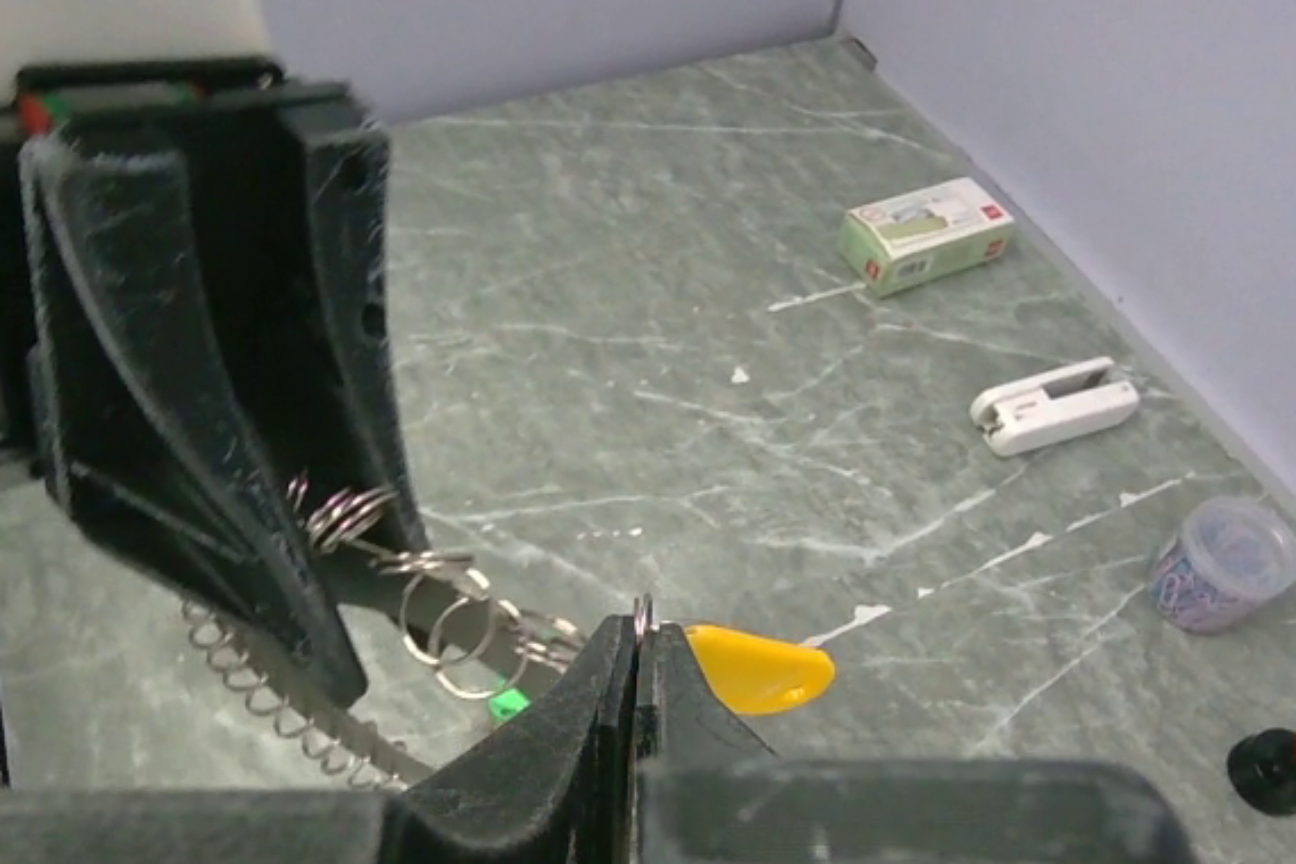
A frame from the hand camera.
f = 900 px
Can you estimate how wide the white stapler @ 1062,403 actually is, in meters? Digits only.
0.043
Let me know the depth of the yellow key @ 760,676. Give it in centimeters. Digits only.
16.5
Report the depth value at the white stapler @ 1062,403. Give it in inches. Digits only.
21.6
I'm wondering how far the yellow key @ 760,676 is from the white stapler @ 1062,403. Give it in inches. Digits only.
17.9
